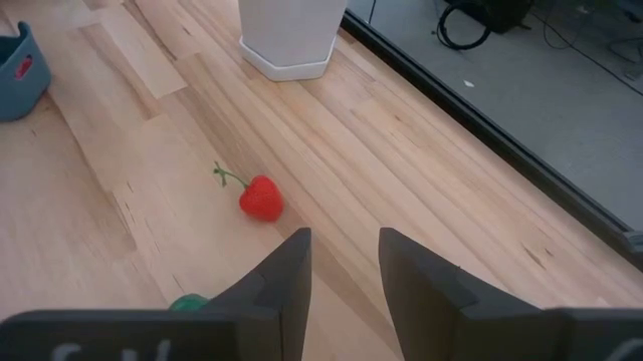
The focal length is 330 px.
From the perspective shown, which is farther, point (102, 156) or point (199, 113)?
point (199, 113)

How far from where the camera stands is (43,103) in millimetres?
364

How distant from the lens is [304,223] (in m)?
0.323

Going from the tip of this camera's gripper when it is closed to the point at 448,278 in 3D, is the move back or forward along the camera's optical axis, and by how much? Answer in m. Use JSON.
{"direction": "back", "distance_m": 0.039}

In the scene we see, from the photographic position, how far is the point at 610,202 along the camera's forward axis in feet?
4.747

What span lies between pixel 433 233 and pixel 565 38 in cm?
251.9

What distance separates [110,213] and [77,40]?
27.3 cm

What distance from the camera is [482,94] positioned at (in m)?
1.733

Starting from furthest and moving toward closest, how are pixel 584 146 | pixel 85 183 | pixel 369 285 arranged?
pixel 584 146
pixel 85 183
pixel 369 285

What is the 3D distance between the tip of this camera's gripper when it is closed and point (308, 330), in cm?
19.5

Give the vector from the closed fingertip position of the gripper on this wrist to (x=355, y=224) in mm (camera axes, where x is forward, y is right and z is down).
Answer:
(220, 26, 23)

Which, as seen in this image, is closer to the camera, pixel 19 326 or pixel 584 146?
pixel 19 326

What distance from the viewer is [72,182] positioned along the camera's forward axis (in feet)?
1.044

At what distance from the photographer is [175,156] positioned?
0.347 meters

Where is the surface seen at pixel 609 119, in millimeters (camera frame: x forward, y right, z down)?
(1736, 1561, -338)

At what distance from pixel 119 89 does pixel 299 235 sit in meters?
0.392

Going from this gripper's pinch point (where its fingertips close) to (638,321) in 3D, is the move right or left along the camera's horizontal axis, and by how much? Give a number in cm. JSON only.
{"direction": "right", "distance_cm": 2.4}

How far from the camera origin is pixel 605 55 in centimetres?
205.3

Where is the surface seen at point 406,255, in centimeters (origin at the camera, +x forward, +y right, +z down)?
(8.3, 2.2, 1.9)

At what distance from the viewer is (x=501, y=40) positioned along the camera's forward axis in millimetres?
2015

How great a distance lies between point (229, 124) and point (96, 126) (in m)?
0.142

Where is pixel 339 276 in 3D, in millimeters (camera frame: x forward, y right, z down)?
(299, 19, 86)

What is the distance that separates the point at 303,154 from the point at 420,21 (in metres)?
2.036

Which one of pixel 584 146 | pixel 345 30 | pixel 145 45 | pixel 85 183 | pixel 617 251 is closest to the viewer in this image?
pixel 85 183

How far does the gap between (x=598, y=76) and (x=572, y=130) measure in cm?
58.5

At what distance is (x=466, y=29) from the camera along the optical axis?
78.65 inches

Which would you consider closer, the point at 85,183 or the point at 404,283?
the point at 404,283
